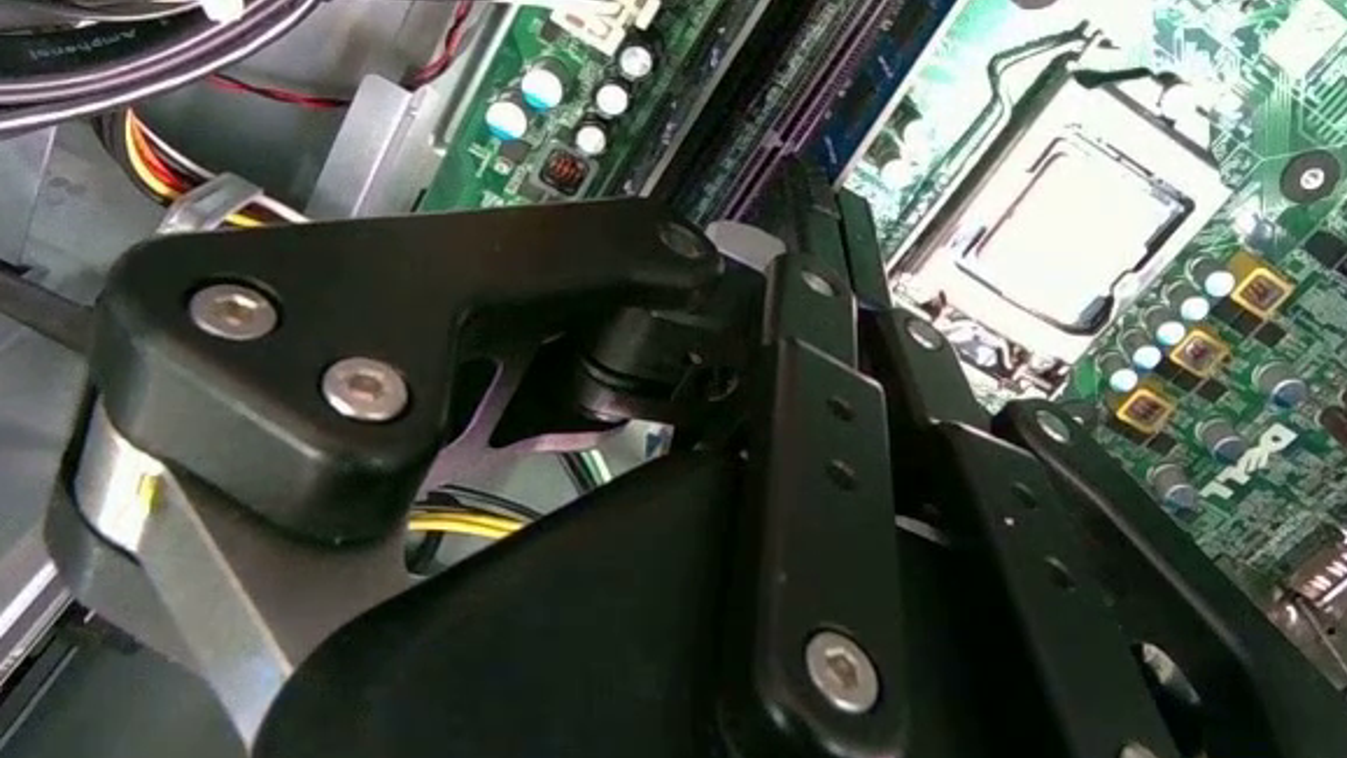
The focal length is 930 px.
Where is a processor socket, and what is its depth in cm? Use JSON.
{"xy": [1089, 194], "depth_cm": 18.9}
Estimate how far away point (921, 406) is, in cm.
10.8
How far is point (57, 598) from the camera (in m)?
0.161
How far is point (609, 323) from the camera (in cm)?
10.7
